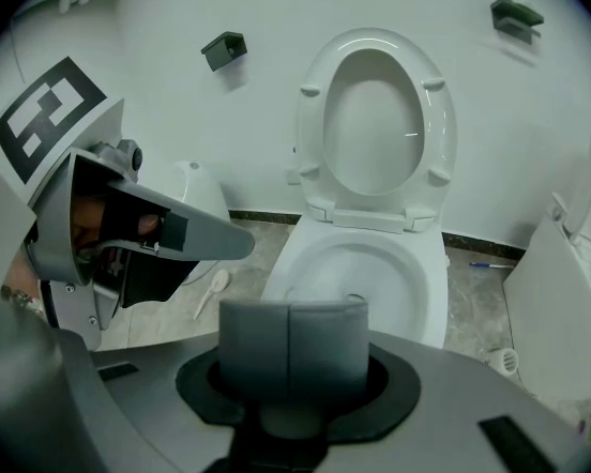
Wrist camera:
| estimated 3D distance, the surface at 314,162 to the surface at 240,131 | 68.0 cm |
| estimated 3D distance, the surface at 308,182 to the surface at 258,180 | 67.1 cm |
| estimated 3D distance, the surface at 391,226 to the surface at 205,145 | 118.5 cm |
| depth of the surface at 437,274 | 25.1 cm |
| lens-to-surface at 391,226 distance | 34.8 cm |
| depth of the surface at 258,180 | 98.4 cm |
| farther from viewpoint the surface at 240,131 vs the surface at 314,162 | the surface at 240,131 |
